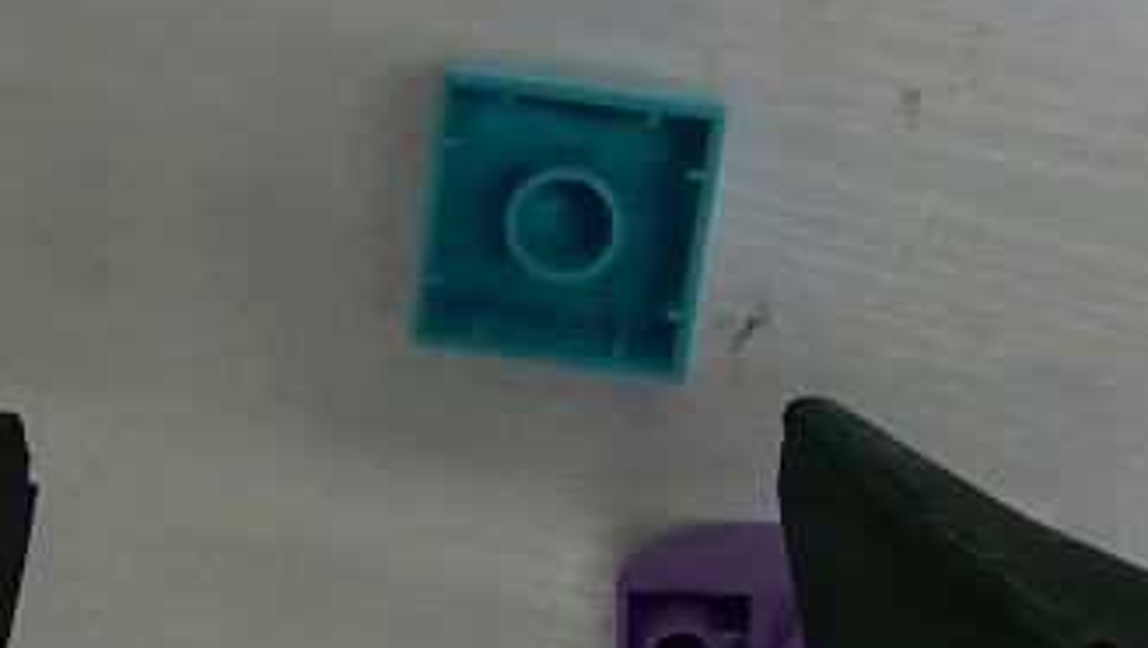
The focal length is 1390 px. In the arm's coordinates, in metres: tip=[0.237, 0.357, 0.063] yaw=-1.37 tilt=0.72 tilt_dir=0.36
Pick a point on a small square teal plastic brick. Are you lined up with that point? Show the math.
Small square teal plastic brick: at (572, 190)
Where the gripper would land if lowered straight down: (450, 359)
Error right in the picture ≈ 0.017 m
Error up in the picture ≈ 0.025 m
Picture right, in the arm's axes = (cos(yaw), sin(yaw)) = (cos(-1.37), sin(-1.37)) = (0.199, -0.980)
Picture up, in the arm's axes = (-sin(yaw), cos(yaw)) = (0.980, 0.199)
Move = error right × picture right + error up × picture up = 0.017 × (0.199, -0.980) + 0.025 × (0.980, 0.199) = (0.028, -0.012) m
Goal = tip + move = (0.237, 0.357) + (0.028, -0.012) = (0.265, 0.345) m
Distance to move = √(0.028² + (-0.012)²) = 0.030 m
Lined up (within 0.02 m)? 0.030 ≥ 0.02, so no
